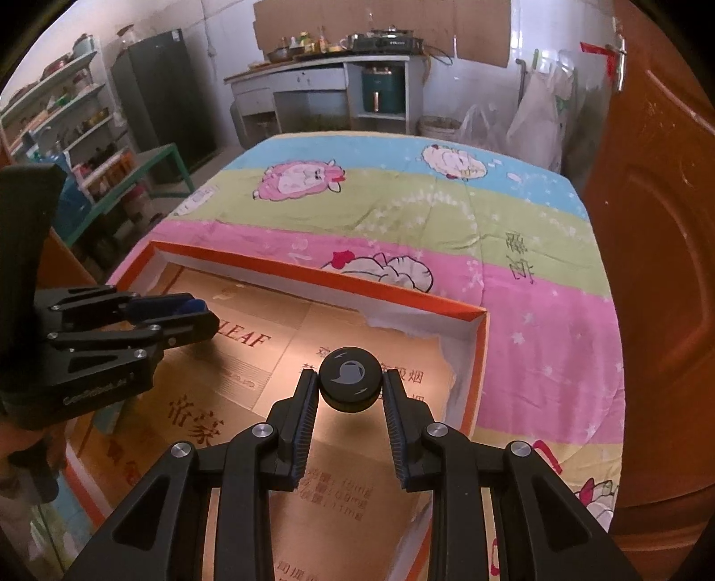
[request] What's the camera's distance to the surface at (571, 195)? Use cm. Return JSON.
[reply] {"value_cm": 26.8}
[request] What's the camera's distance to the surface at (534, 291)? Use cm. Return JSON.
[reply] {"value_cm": 18.3}
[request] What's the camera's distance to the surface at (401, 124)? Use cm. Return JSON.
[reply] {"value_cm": 128.1}
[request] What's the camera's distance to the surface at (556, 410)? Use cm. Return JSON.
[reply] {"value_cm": 12.9}
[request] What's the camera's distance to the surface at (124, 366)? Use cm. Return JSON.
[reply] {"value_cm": 8.4}
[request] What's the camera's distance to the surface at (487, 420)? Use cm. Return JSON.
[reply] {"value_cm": 13.5}
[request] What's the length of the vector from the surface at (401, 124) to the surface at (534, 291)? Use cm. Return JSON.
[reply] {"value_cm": 149.0}
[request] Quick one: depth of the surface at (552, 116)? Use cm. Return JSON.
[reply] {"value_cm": 67.2}
